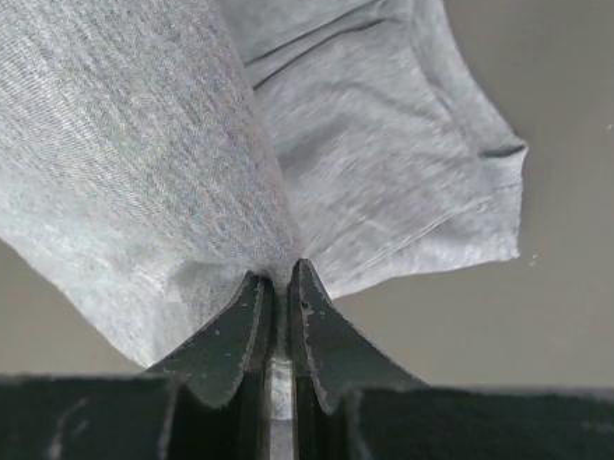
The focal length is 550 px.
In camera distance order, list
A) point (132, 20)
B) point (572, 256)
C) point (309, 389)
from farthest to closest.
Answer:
point (572, 256)
point (132, 20)
point (309, 389)

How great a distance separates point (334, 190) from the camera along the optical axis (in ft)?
0.940

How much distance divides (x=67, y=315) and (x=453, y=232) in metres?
0.222

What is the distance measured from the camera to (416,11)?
0.837 feet

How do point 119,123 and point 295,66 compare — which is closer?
point 119,123

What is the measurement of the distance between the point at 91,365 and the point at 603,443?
34.3cm

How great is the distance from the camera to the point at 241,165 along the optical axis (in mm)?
156

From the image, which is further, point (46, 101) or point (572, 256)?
point (572, 256)

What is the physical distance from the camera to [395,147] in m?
0.285

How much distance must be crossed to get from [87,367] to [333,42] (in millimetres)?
239

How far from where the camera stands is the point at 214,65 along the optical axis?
0.155m

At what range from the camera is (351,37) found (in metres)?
0.257

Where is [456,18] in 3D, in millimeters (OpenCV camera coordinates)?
(72, -102, 259)

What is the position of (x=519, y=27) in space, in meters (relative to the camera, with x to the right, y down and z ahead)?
(0.104, -0.100, 0.264)

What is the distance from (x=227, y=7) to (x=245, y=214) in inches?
5.38

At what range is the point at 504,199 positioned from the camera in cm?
29.5

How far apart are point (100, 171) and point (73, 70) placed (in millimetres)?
30

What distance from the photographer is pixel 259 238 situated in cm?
15.3

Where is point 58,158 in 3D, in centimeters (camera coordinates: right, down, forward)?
(-7.4, -2.1, 16.0)

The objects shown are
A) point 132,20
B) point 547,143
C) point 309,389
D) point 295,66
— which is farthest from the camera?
point 547,143

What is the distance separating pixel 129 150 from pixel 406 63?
15.8cm

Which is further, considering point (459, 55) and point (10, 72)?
point (459, 55)

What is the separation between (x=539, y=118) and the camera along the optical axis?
287mm
